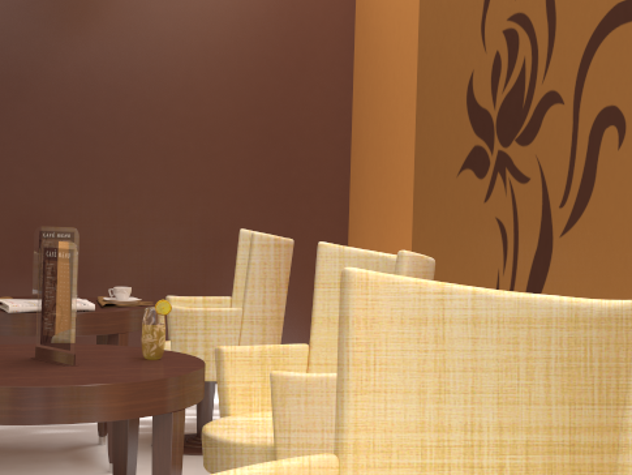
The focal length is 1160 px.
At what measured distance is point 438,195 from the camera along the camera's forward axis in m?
4.98

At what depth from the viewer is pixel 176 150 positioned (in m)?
6.70

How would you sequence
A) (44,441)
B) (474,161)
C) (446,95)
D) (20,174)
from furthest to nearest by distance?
1. (20,174)
2. (44,441)
3. (446,95)
4. (474,161)

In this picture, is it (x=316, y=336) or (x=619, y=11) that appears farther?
(x=316, y=336)

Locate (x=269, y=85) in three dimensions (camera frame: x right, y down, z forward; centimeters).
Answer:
(-27, -89, 680)

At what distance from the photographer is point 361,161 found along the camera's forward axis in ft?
21.6

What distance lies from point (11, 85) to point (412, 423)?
4.86 m

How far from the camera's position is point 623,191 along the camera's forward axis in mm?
3125

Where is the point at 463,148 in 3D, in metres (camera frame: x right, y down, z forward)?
(0.59, -0.36, 4.63)

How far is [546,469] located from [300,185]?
493cm

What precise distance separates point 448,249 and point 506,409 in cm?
275

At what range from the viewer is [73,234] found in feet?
17.0

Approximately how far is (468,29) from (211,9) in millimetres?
2494

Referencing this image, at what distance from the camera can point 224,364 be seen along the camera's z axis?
373 centimetres

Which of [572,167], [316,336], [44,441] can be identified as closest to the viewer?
[572,167]

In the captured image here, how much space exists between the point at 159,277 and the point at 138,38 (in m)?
1.36

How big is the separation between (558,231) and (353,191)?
3245mm

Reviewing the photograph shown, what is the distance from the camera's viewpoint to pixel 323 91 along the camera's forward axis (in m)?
6.86

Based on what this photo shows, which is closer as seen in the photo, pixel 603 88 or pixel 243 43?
pixel 603 88

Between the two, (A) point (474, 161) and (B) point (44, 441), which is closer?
(A) point (474, 161)

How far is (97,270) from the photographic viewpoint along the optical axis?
663cm

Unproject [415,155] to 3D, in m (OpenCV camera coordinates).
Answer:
(0.47, -0.38, 5.39)

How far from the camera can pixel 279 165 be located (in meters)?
6.82
